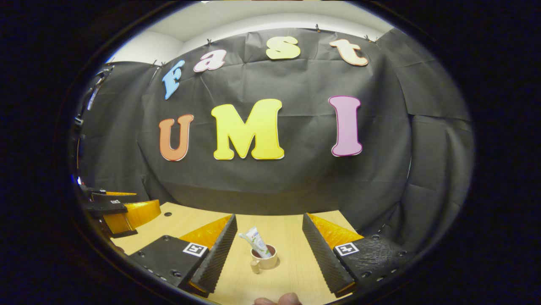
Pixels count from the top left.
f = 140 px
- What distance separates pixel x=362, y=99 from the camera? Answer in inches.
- Pixel x=362, y=99 sits about 19.8 in away.
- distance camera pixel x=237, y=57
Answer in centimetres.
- About 58.1 cm from the camera.
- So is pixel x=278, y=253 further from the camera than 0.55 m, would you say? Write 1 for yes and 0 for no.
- 0
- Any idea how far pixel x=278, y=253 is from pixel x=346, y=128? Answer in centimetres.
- That's roughly 63.8 cm.
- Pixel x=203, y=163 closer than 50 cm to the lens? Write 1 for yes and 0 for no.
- 0
